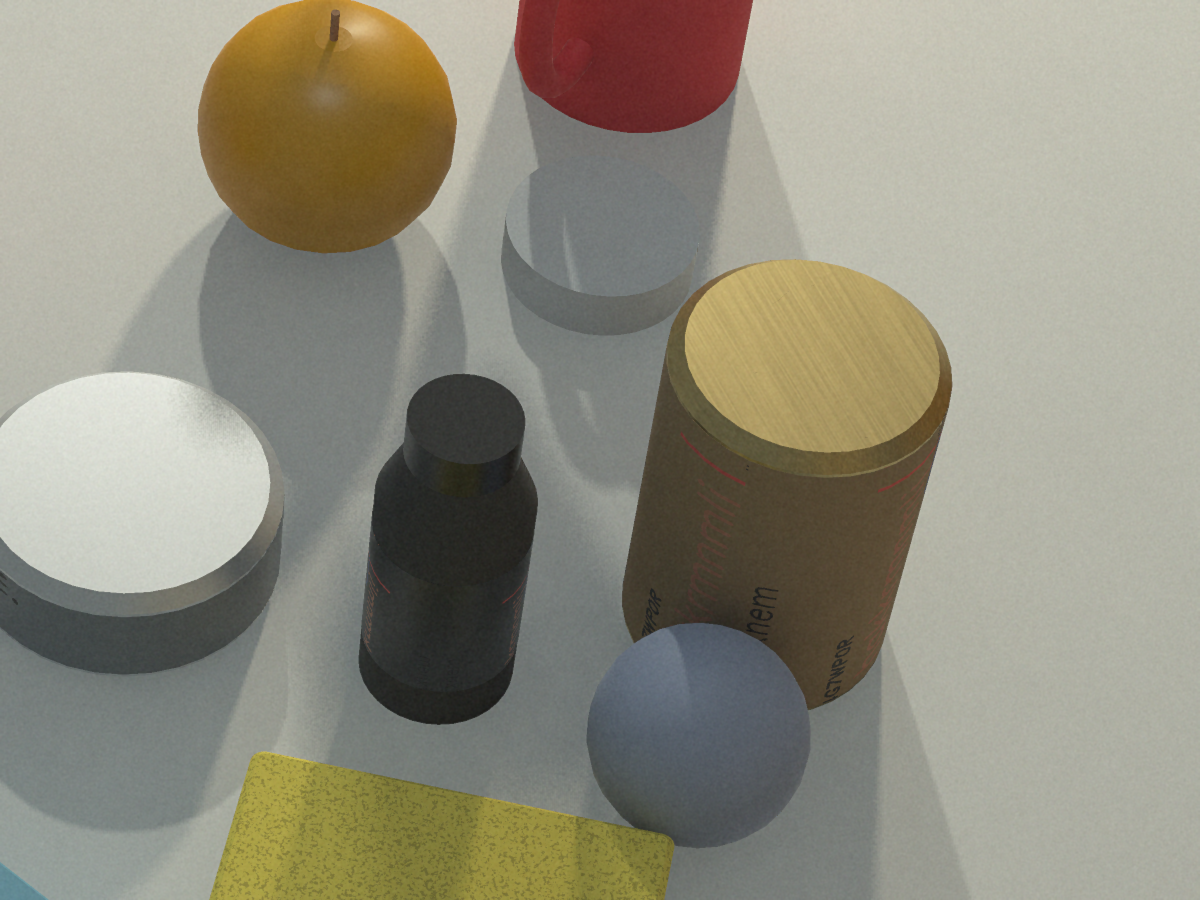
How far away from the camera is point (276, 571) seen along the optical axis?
97.7 cm

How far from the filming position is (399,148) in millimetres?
1027

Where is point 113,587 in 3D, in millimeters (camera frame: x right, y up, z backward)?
(-127, -36, -936)

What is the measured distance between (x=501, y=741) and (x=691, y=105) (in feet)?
0.81

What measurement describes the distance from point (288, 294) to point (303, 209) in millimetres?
38

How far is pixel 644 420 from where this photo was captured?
104.1 cm

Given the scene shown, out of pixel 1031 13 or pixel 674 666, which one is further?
pixel 1031 13

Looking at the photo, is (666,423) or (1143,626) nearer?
(666,423)

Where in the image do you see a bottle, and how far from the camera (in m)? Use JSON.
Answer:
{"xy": [449, 554], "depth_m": 0.908}

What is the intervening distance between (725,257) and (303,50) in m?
0.15

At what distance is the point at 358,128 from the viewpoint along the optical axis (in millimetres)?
1020

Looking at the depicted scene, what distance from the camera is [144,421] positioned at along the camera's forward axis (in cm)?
97.4

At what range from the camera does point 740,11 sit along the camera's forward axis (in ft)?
3.61

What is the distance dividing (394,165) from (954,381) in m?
0.18

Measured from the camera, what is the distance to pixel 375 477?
3.332 feet

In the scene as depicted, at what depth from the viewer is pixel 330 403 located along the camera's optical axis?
103.2cm

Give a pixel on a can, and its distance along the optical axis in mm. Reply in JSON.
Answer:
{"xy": [134, 523], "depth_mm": 950}

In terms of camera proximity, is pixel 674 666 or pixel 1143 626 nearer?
pixel 674 666

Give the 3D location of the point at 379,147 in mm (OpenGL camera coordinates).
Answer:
(-63, 86, -1023)
